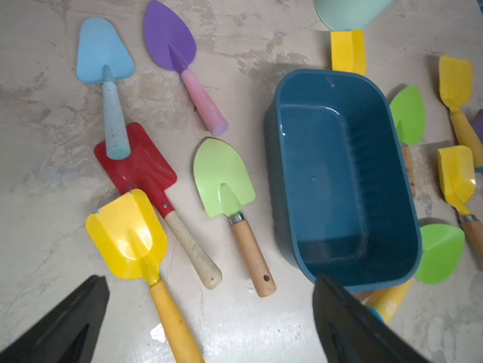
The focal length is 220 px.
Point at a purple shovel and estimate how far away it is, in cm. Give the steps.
Pixel: (168, 39)
Edges: (148, 3), (219, 135)
Span in the image = sqrt((219 - 148)**2 + (135 - 3)**2) = 150 px
Physical span ~ 21.4 cm
Depth = focal length * physical span / span in the image = 220 * 21.4 / 150 = 31.4 cm
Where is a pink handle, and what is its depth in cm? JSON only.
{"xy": [216, 123], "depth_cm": 27.5}
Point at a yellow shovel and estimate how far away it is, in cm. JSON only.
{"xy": [123, 227], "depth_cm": 24.3}
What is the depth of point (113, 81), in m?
0.29
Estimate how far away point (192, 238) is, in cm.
24.8
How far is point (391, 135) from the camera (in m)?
0.28
